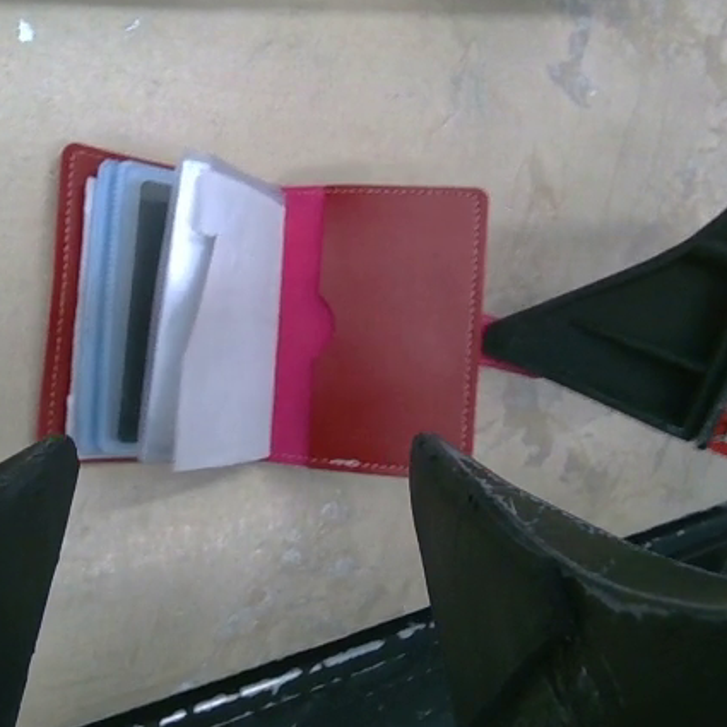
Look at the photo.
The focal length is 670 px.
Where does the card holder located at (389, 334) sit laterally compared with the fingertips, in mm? Right 49 millimetres.
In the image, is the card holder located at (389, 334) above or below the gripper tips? Above.
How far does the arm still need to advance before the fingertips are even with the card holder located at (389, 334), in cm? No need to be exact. 8 centimetres.
